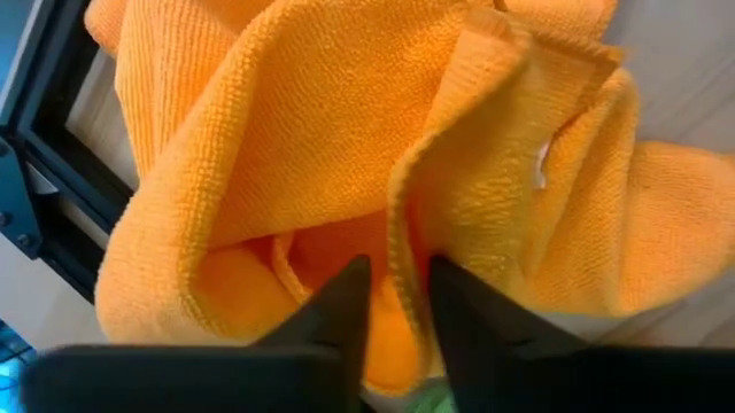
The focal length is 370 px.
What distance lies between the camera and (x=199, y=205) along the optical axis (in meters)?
0.099

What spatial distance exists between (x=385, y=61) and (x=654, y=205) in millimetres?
125

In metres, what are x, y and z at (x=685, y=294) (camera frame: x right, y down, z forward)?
(0.128, 0.034, 0.150)

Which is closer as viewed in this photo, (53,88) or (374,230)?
(374,230)

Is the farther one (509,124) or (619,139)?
(619,139)

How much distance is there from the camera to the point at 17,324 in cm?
28.3

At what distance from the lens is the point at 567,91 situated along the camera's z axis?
12.5 cm

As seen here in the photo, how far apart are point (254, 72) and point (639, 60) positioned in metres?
0.156

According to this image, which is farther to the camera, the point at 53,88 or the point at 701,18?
the point at 53,88

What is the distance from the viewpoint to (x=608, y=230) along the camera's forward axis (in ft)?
0.460

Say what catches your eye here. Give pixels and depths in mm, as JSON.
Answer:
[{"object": "orange towel", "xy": [343, 149], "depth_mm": 123}]

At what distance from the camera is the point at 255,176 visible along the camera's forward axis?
0.380 ft

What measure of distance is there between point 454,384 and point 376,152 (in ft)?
0.245

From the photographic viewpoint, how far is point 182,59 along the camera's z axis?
0.116 meters

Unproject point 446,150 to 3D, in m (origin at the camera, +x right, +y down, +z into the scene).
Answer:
(0.020, -0.016, 0.099)

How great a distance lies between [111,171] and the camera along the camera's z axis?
23.1 centimetres

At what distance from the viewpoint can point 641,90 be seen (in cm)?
15.7

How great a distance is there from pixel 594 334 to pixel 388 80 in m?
0.166
